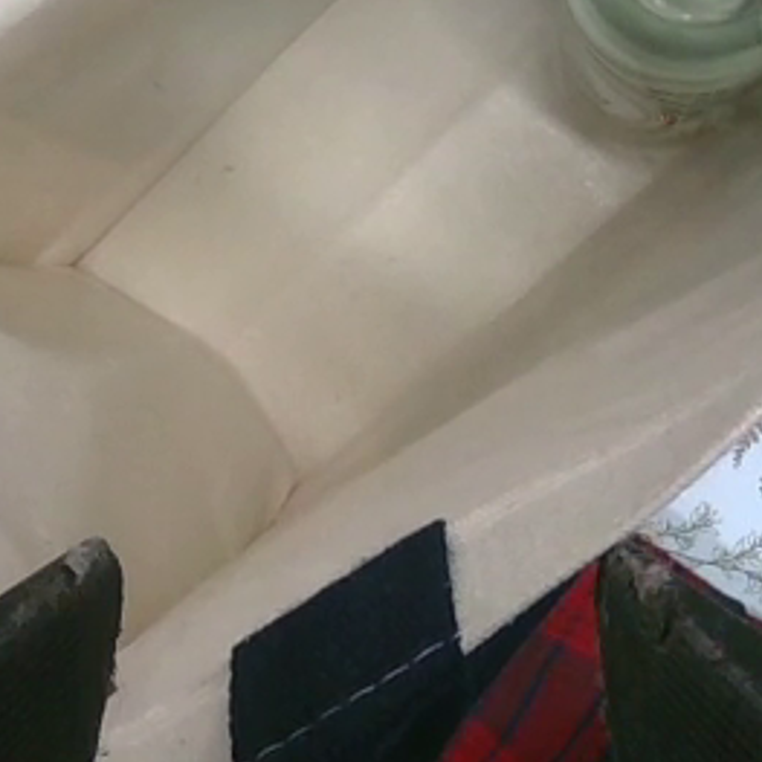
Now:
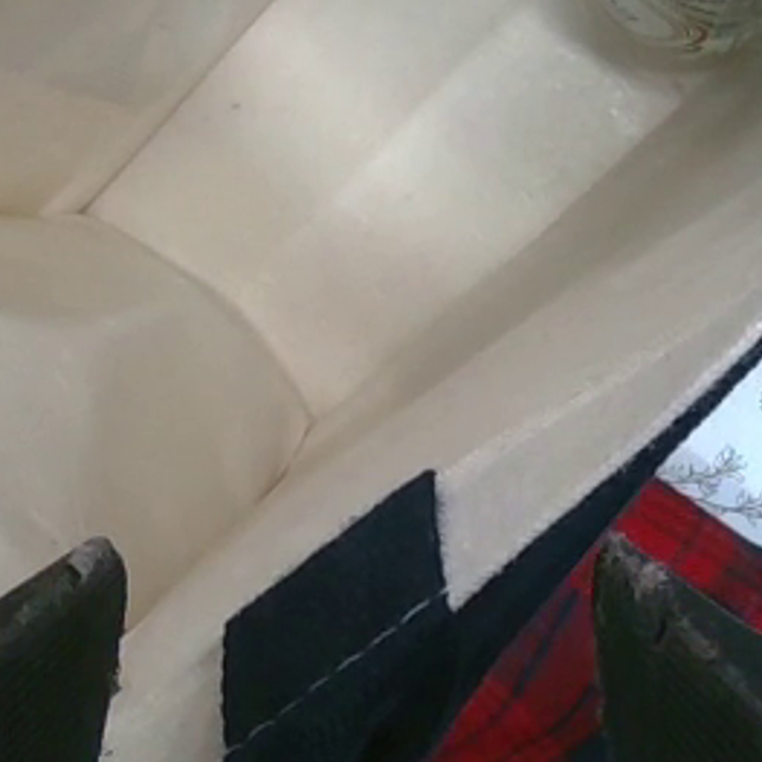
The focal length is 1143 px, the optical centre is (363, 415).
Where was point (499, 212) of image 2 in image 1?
[484, 280]
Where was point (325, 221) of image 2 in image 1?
[317, 287]
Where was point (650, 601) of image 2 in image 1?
on the gripper
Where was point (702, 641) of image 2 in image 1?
on the gripper
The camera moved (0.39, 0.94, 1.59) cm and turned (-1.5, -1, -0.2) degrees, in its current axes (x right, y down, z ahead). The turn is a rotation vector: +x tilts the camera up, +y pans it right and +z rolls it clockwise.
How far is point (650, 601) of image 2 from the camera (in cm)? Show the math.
Same point in image 1: it moves with the camera, so can't triangulate
Depth ~ 11.9 cm
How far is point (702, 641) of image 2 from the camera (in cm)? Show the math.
Same point in image 1: it moves with the camera, so can't triangulate
Depth ~ 10.4 cm
